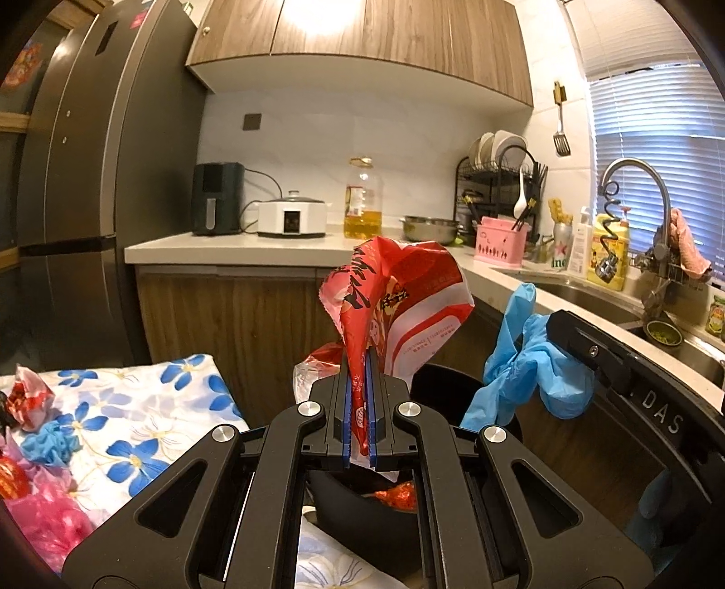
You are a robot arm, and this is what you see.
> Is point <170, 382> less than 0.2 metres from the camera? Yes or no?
No
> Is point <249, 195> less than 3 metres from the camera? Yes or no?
Yes
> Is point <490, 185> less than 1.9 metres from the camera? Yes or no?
Yes
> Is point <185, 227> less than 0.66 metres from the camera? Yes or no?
No
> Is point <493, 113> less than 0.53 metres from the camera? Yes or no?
No
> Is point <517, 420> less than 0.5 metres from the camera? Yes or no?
Yes
